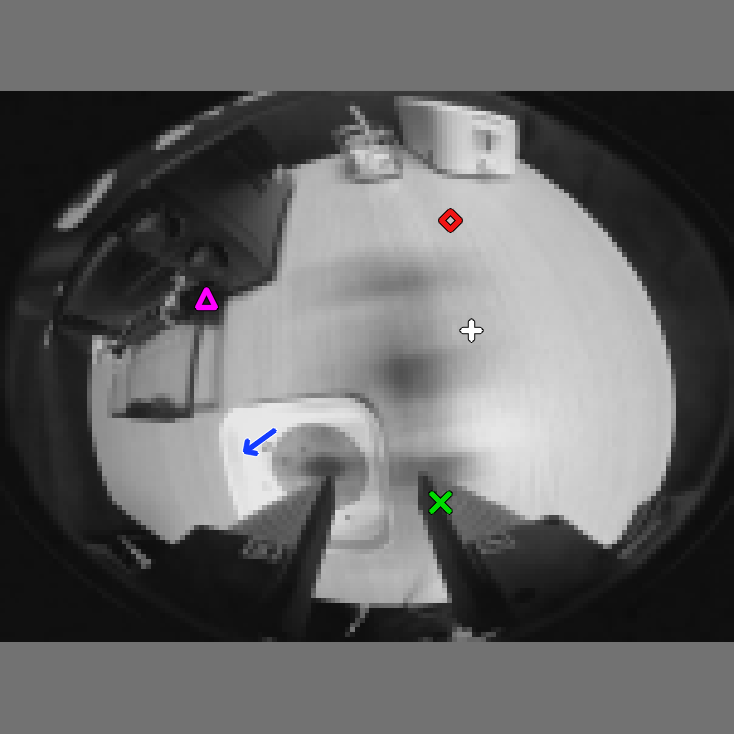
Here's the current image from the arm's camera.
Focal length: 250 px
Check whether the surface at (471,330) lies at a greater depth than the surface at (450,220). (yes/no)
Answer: no
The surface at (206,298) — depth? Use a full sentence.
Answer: The surface at (206,298) appears at a camera distance of 21.2 cm.
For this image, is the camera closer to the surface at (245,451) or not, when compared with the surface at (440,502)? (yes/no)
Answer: no
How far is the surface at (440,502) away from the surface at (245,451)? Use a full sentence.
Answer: The surface at (245,451) lies at a distance from the surface at (440,502) of about 19.5 cm.
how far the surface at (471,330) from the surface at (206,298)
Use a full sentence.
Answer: The actual distance between the surface at (471,330) and the surface at (206,298) is close to 26.8 cm.
